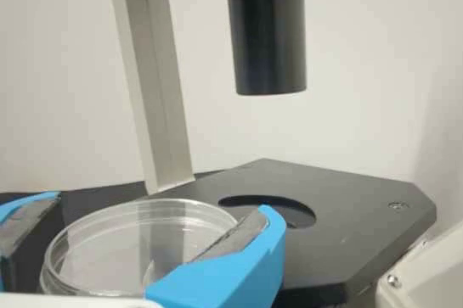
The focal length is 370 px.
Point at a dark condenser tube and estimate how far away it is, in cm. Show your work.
Pixel: (265, 32)
Edges: (231, 36), (304, 35)
Size in pixels = √((304 - 231)² + (36 - 35)²) = 73 px
Physical size ≈ 4.5 cm
Distance from the camera = focal length × physical size / size in pixels = 370 × 4.5 / 73 = 22.8 cm
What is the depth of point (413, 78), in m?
0.42
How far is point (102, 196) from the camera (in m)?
0.92
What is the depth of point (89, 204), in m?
0.88
